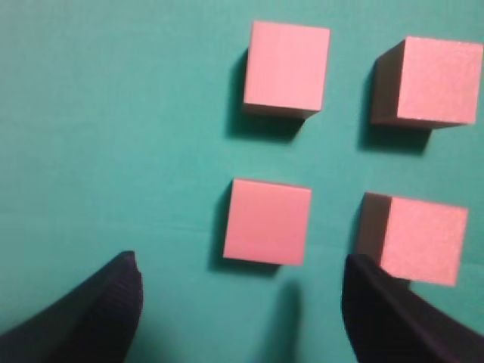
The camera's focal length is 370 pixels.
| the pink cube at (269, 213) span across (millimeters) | 29 |
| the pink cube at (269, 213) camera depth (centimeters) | 13.8 |
